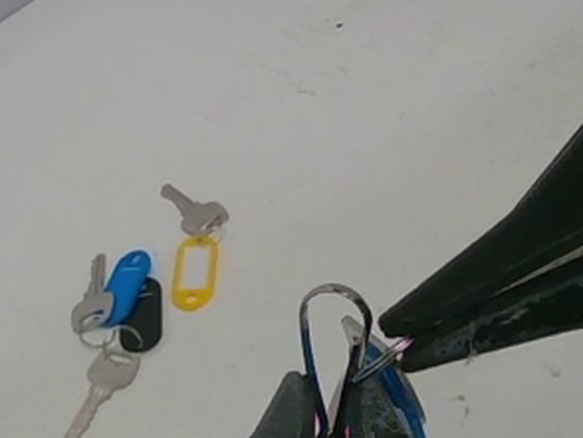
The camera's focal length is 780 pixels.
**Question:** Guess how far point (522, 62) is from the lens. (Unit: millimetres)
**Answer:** It's roughly 485 millimeters from the lens.

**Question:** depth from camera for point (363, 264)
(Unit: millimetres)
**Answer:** The depth is 396 millimeters.

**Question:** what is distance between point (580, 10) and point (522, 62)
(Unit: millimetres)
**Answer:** About 66 millimeters, straight-line.

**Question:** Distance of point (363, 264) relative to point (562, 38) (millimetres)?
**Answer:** Best guess: 216 millimeters.

